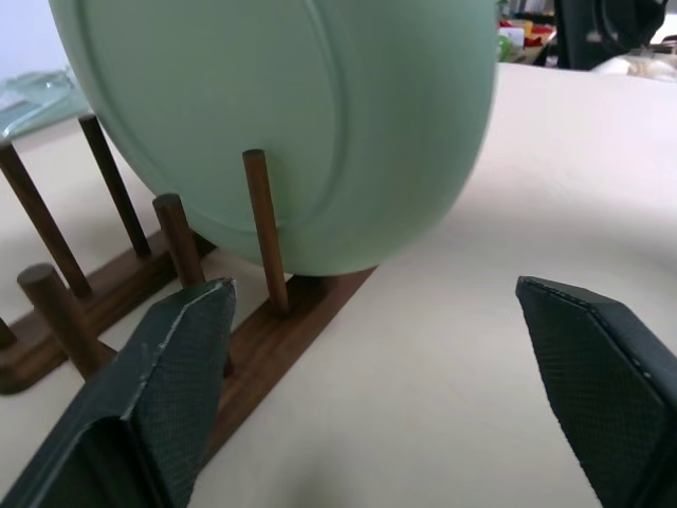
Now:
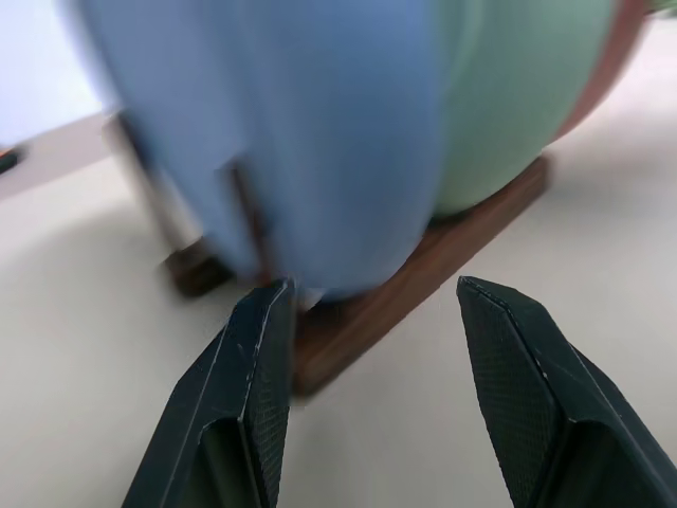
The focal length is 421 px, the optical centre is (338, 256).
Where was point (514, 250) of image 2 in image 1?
[373, 304]
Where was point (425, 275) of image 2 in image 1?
[285, 344]
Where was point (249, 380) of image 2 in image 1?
on the gripper
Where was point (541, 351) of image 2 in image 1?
on the gripper
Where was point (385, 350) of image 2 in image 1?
[245, 439]
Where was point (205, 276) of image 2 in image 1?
[26, 368]
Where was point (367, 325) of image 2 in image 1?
[223, 414]
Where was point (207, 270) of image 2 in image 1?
[28, 360]
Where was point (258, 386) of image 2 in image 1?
on the gripper
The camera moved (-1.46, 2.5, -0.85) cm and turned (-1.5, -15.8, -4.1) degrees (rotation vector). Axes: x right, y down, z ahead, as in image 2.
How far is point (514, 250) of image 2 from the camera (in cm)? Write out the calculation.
Match in image 1: (373, 304)
Lens distortion: small
Corrected for the turn = (373, 304) rotated by (1.5, 15.8, 4.1) degrees = (492, 302)
Shift in y = 302 - 250 = 52 px
Pixels from centre = 302 - 256 = 46 px
Depth = (focal length * move down - pixels from centre * move ahead) / shift = (421 * 2.5 - 46 * (-0.85)) / 52 = (1052.5 - (-39.1)) / 52 = 1091.6 / 52 = 21.0 cm
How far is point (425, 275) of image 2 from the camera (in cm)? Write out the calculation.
Match in image 1: (285, 344)
Lens distortion: small
Corrected for the turn = (285, 344) rotated by (1.5, 15.8, 4.1) degrees = (396, 333)
Shift in y = 333 - 275 = 58 px
Pixels from centre = 333 - 256 = 77 px
Depth = (focal length * move down - pixels from centre * move ahead) / shift = (421 * 2.5 - 77 * (-0.85)) / 58 = (1052.5 - (-65.45)) / 58 = 1117.95 / 58 = 19.3 cm
